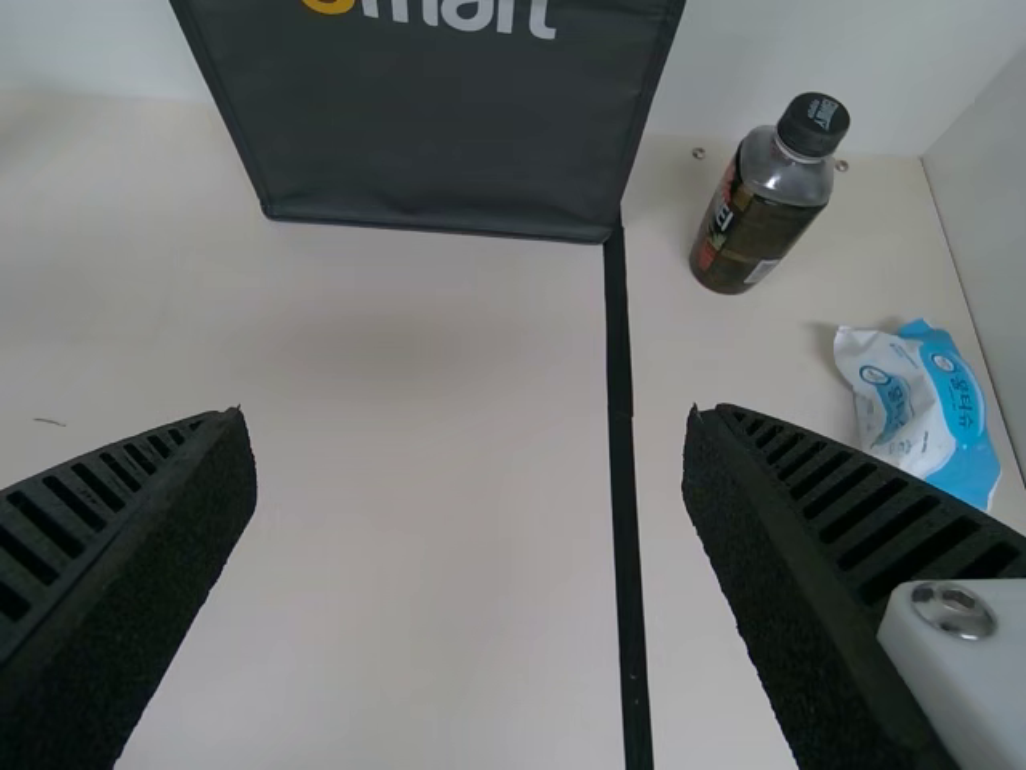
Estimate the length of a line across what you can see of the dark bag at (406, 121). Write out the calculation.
Actual span ~ 28.9 cm
Edge pixels: (225, 121), (643, 121)
Span in pixels = 643 - 225 = 418 px
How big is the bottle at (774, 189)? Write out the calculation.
Actual span ~ 16.4 cm
Edge pixels: (723, 293), (822, 95)
Span in pixels = sqrt((822 - 723)**2 + (293 - 95)**2) = 221 px
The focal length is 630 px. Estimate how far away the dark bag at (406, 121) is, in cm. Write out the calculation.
Depth = focal length * actual span / span in pixels = 630 * 28.9 / 418 = 43.6 cm
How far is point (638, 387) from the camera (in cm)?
48.5
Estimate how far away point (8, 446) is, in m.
0.43
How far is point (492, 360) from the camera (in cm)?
48.6
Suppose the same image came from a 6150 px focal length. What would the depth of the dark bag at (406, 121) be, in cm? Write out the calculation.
Depth = focal length * actual span / span in pixels = 6150 * 28.9 / 418 = 425.2 cm
